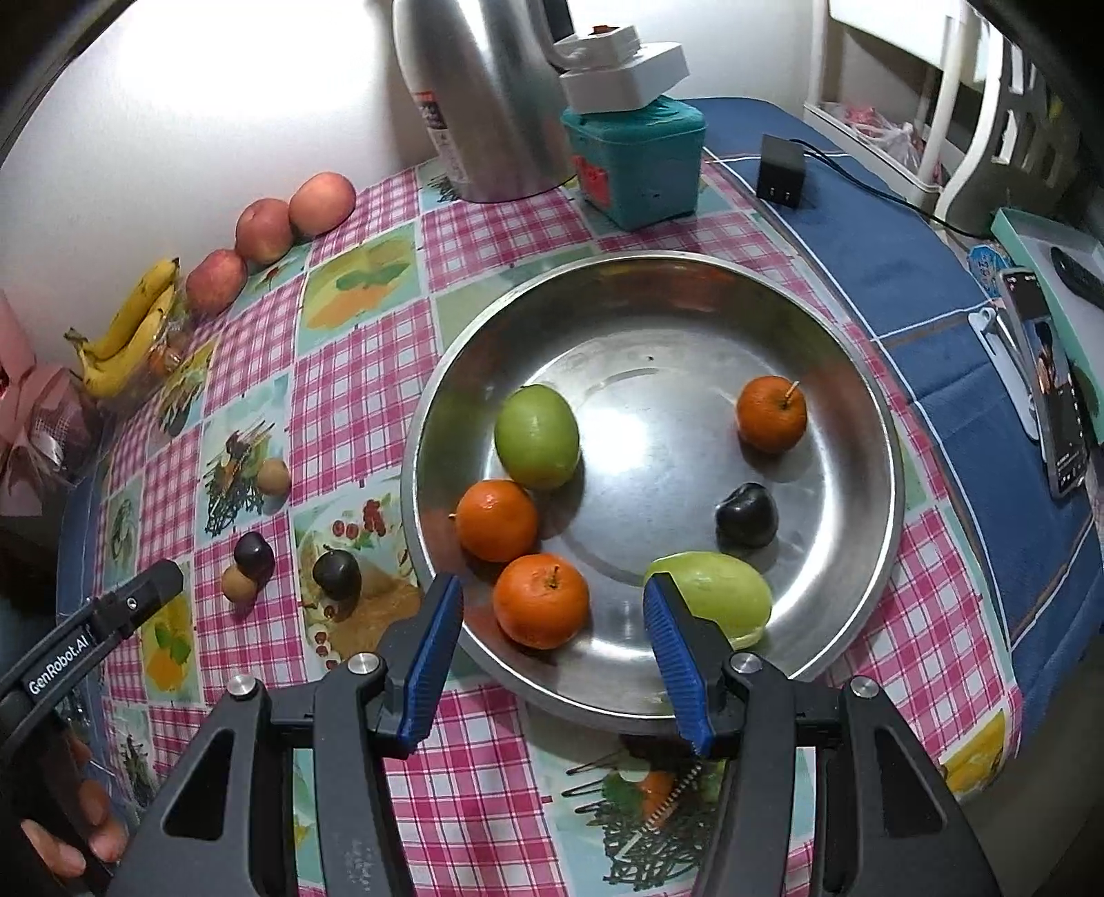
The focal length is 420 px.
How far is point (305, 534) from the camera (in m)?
0.222
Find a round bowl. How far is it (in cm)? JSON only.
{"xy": [863, 387], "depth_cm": 15.7}
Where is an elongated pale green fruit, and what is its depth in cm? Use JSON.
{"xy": [718, 594], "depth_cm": 14.1}
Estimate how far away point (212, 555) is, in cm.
23.3
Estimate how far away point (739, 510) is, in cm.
16.1
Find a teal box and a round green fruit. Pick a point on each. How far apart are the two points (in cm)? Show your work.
Teal box: at (635, 170), depth: about 20.6 cm
Round green fruit: at (537, 435), depth: about 17.6 cm
Offset across the image: about 17.9 cm
Depth offset = 20.6 - 17.6 = 3.0 cm
Total distance = sqrt(offset across the image^2 + depth offset^2) = sqrt(17.9^2 + 3.0^2) = 18.1 cm
